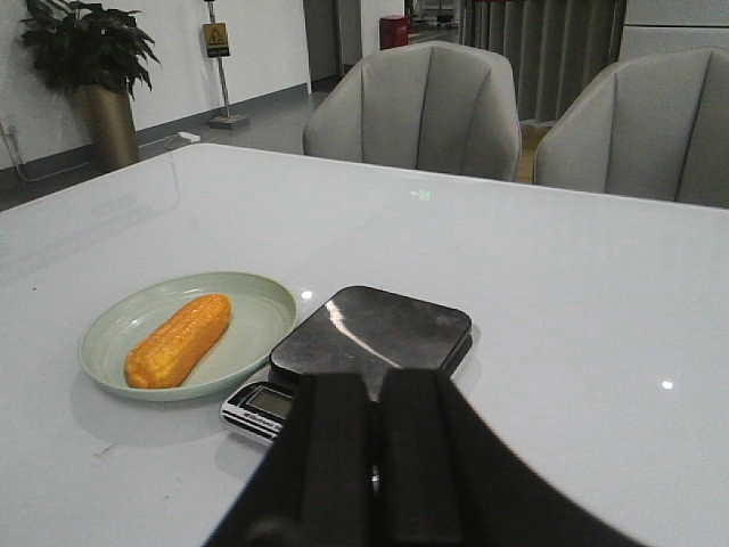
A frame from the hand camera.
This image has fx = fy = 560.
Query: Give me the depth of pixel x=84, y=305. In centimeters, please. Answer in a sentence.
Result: The distance from the camera to pixel x=84, y=305 is 62.8 cm.
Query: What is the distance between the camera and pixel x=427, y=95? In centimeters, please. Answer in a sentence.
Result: From where the picture was taken, pixel x=427, y=95 is about 125.6 cm away.
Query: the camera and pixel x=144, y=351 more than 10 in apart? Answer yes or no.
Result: yes
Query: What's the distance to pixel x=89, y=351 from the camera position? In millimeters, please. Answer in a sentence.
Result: The distance between the lens and pixel x=89, y=351 is 509 mm.
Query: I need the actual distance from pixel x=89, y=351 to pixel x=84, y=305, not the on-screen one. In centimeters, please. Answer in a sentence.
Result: distance from pixel x=89, y=351 to pixel x=84, y=305 is roughly 13.7 cm
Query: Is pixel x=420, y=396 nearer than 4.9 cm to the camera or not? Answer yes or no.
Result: no
